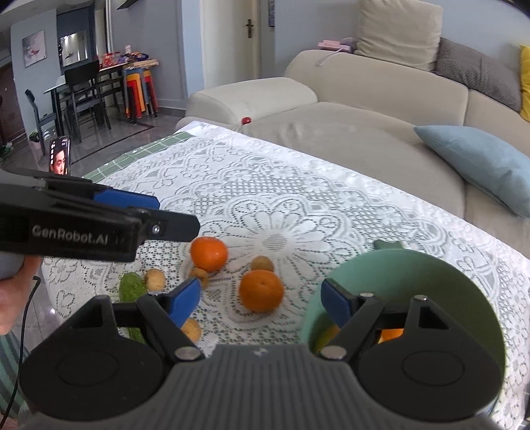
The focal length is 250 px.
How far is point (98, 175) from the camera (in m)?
0.52
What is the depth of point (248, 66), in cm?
256.5
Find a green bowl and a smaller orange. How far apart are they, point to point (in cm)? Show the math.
Green bowl: pixel (396, 274), depth ≈ 21.8 cm
Smaller orange: pixel (208, 253), depth ≈ 28.0 cm
Gap across the image ≈ 19.6 cm
Depth gap = 28.0 - 21.8 = 6.2 cm
Total distance = sqrt(gap across the image^2 + depth gap^2) = sqrt(19.6^2 + 6.2^2) = 20.6 cm
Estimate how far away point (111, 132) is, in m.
2.30
